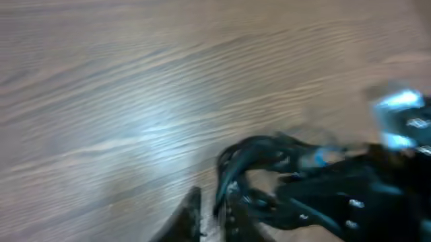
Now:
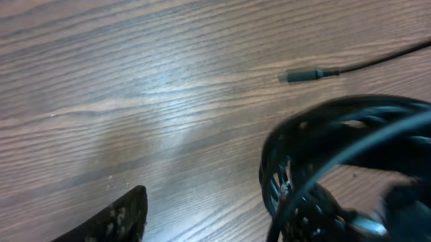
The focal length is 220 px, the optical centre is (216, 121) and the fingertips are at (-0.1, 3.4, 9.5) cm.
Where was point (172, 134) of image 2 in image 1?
[162, 165]
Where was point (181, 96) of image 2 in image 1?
[168, 133]
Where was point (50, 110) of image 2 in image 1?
[62, 152]
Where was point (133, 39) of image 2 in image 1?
[128, 92]
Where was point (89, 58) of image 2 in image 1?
[94, 109]
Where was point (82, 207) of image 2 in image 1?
[85, 234]
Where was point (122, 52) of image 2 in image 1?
[119, 102]
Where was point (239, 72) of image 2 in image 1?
[214, 111]
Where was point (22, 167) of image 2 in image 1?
[36, 201]
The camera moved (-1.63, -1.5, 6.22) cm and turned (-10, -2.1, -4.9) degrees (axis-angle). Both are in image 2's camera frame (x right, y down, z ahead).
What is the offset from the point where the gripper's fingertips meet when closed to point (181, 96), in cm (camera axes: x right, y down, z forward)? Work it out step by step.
Same point in image 1: (168, 133)
Lens distortion: small
With the camera's turn undone = (168, 133) rotated by (10, 2.1, 4.9) degrees = (177, 91)
Parallax in y = 91 - 96 = -5 px, too small to triangulate
Depth: about 26.8 cm
Right of the camera = (x - centre x) * depth / focal length = (181 - 216) * 26.8 / 220 = -4.3 cm
Down from the camera = (y - centre y) * depth / focal length = (96 - 121) * 26.8 / 220 = -3.0 cm
Offset = (right, down, depth) - fingertips = (-4.3, -3.0, 26.8) - (-0.1, 3.4, 9.5) = (-4.2, -6.4, 17.3) cm
Would the fingertips close on that exact spot? no
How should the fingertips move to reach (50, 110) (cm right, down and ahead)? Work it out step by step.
Same point in image 1: (62, 152)
Lens distortion: small
With the camera's turn undone = (62, 152) rotated by (10, 2.1, 4.9) degrees = (74, 101)
Parallax in x = 74 - 50 = 24 px
Pixels from centre = 74 - 216 = -142 px
Depth = (focal length * move right - pixels from centre * move ahead) / parallax = (220 * (-1.63) - (-142) * 6.22) / 24 = (-358.6 - (-883.24)) / 24 = 524.64 / 24 = 21.9 cm
Right of the camera: about -16.7 cm
Down from the camera: about -1.1 cm
Offset = (right, down, depth) - fingertips = (-16.7, -1.1, 21.9) - (-0.1, 3.4, 9.5) = (-16.6, -4.5, 12.4) cm
Would the fingertips close on that exact spot? no
